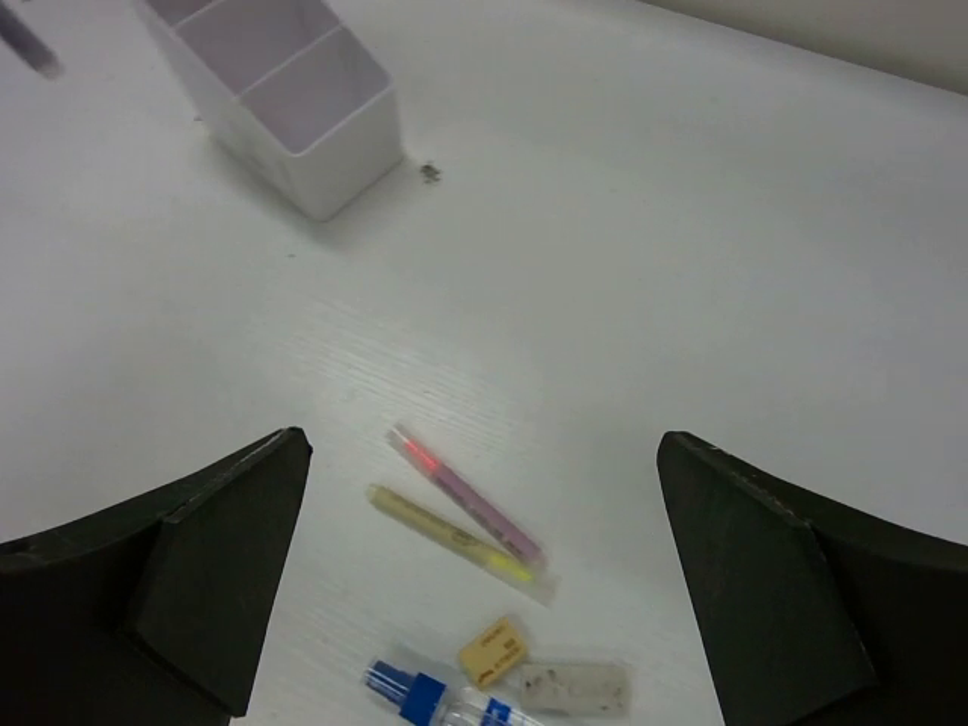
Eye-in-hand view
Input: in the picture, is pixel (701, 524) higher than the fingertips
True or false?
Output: false
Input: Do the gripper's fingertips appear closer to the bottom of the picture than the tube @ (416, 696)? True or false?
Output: false
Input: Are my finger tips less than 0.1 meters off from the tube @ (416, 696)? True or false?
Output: false
